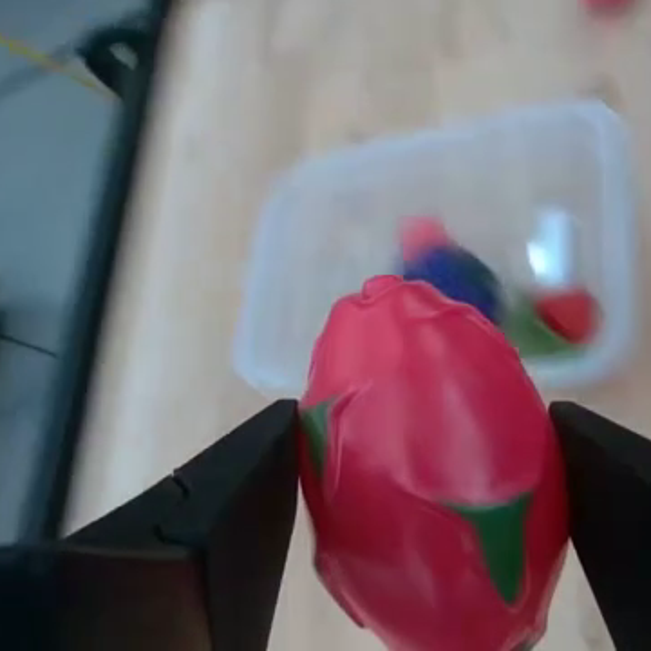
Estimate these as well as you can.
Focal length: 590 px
How far should the end effector advance along its axis to be level with the red fruit at pixel column 568, row 310 (cm)? A rough figure will do.
around 12 cm
So is the red fruit at pixel column 568, row 310 left of the fingers, or right of them?
right
